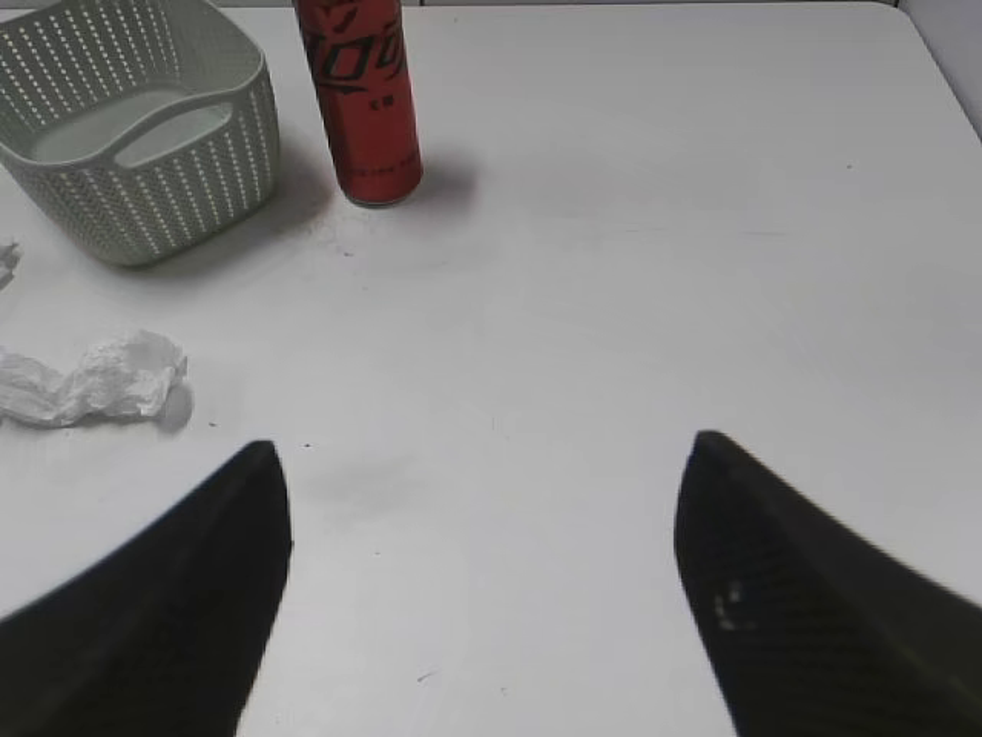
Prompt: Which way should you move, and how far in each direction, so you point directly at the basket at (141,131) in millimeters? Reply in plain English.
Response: Just 168 millimeters to the left and 11 millimeters up.

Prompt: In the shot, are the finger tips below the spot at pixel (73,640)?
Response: No.

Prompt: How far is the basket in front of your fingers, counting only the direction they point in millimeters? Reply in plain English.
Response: Still 297 millimeters.

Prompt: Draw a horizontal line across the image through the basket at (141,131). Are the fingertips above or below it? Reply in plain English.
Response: In the image, the fingertips are below the basket at (141,131).

